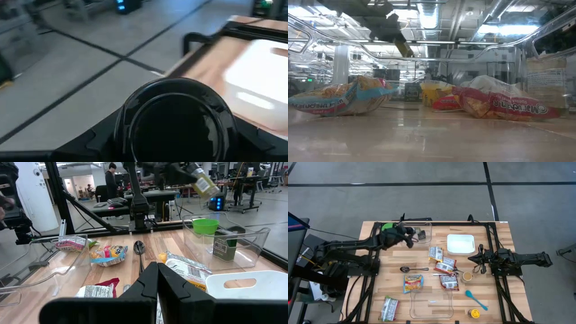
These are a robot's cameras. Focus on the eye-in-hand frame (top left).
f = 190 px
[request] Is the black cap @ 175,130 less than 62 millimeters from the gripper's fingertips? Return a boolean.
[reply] true
